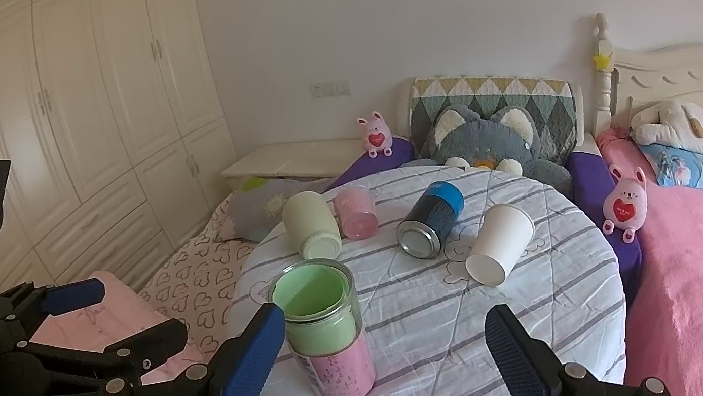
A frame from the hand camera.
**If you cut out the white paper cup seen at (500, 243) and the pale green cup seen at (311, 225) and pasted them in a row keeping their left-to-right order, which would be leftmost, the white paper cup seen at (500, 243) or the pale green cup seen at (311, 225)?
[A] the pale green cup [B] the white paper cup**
A

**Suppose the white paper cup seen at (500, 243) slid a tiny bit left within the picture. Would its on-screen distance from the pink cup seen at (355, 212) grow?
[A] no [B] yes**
A

